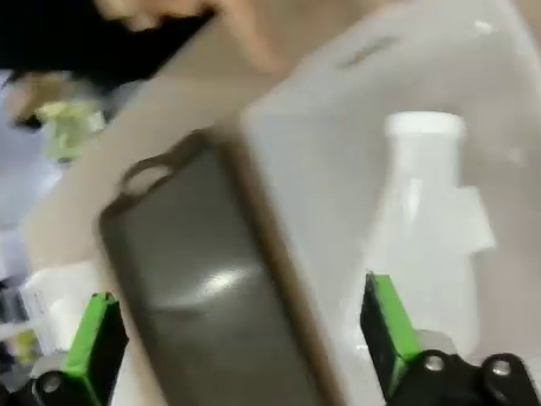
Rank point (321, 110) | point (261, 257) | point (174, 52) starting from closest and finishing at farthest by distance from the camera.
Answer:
1. point (321, 110)
2. point (261, 257)
3. point (174, 52)

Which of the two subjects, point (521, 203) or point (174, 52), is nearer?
point (521, 203)

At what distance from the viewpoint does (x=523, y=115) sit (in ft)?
0.895

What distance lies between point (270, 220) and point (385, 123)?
0.156m

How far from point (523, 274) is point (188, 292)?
38.8cm

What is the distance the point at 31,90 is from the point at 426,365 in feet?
7.635

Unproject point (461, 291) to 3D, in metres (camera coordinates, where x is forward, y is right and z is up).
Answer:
(0.323, 0.156, -0.072)

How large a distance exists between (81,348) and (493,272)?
1.001 feet

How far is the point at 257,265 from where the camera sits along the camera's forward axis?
0.451 m

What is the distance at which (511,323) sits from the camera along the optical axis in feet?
0.985

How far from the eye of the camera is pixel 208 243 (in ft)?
1.603

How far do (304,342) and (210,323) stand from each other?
13.8 cm

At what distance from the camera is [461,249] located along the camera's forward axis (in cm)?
31.9

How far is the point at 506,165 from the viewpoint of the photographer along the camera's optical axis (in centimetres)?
28.9

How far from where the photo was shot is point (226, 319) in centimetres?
49.6

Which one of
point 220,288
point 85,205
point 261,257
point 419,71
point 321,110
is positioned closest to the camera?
point 419,71

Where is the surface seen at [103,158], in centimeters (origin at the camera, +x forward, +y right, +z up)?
(60.2, -24.7, 6.7)

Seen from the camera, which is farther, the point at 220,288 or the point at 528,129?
the point at 220,288

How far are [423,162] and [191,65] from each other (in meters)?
0.294

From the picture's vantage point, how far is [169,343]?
0.575m

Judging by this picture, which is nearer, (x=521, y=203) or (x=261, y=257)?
(x=521, y=203)

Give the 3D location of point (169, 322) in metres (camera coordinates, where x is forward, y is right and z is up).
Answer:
(0.566, -0.137, -0.166)

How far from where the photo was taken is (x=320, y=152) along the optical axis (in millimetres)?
378
